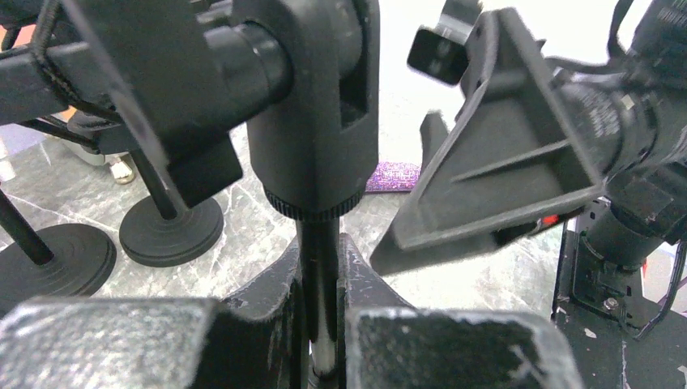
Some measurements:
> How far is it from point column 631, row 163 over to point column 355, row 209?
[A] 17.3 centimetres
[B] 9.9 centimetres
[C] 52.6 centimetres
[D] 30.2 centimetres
[D] 30.2 centimetres
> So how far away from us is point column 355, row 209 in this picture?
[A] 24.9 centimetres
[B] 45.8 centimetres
[B] 45.8 centimetres
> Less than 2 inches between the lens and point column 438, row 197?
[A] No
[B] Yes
[A] No
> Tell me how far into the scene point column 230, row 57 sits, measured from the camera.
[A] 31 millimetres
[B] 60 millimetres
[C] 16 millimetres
[B] 60 millimetres
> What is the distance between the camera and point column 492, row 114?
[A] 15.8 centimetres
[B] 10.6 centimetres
[A] 15.8 centimetres
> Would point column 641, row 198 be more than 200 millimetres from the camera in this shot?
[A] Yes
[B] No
[A] Yes
